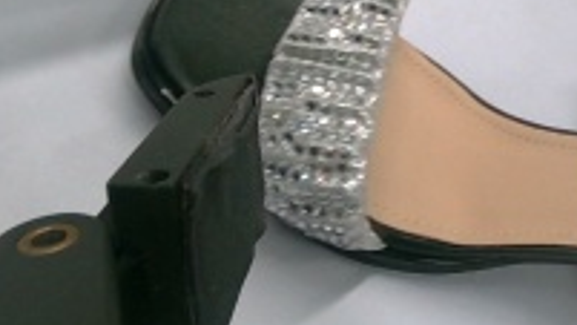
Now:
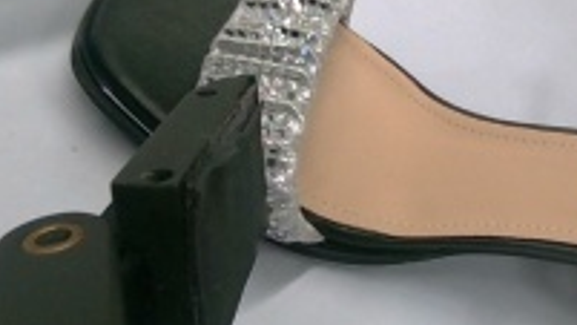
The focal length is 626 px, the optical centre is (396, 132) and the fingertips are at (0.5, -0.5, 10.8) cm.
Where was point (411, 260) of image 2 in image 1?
[472, 269]
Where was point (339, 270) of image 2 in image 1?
[399, 279]
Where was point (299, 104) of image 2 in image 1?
[368, 110]
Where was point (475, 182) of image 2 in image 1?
[535, 190]
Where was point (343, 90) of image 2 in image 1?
[399, 96]
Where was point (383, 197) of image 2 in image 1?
[445, 204]
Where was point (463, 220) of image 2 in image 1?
[525, 228]
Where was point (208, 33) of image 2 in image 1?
[264, 38]
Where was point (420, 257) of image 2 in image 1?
[481, 266]
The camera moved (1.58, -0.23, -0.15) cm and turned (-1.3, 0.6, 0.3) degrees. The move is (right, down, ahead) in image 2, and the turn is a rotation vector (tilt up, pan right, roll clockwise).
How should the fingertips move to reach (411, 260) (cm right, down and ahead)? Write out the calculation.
In image 1: (472, 269)
Lens distortion: small
With the camera's turn undone = (472, 269) rotated by (1.3, -0.6, -0.3) degrees = (466, 254)
Shift in x = 466 − 411 = 55 px
Pixels from centre = 466 − 396 = 70 px
Depth = (focal length × move right − pixels from centre × move ahead) ÷ shift = (626 × 1.58 − 70 × (-0.15)) ÷ 55 = (989.08 − (-10.5)) ÷ 55 = 999.58 ÷ 55 = 18.2 cm
Right of the camera = (x − centre x) × depth ÷ focal length = (411 − 396) × 18.2 ÷ 626 = 0.4 cm
Down from the camera = (y − centre y) × depth ÷ focal length = (260 − 132) × 18.2 ÷ 626 = 3.7 cm
From the fingertips = (right, down, depth) − fingertips = (0.4, 3.7, 18.2) − (0.5, -0.5, 10.8) = (-0.1, 4.2, 7.4) cm
Is that point where the fingertips would close? no
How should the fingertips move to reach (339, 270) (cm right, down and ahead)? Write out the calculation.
In image 1: (399, 279)
Lens distortion: small
With the camera's turn undone = (399, 279) rotated by (1.3, -0.6, -0.3) degrees = (393, 264)
Shift in x = 393 − 339 = 54 px
Pixels from centre = 393 − 396 = -3 px
Depth = (focal length × move right − pixels from centre × move ahead) ÷ shift = (626 × 1.58 − (-3) × (-0.15)) ÷ 54 = (989.08 − 0.45) ÷ 54 = 988.63 ÷ 54 = 18.3 cm
Right of the camera = (x − centre x) × depth ÷ focal length = (339 − 396) × 18.3 ÷ 626 = -1.7 cm
Down from the camera = (y − centre y) × depth ÷ focal length = (270 − 132) × 18.3 ÷ 626 = 4.0 cm
From the fingertips = (right, down, depth) − fingertips = (-1.7, 4.0, 18.3) − (0.5, -0.5, 10.8) = (-2.2, 4.5, 7.5) cm
Is that point where the fingertips would close? no
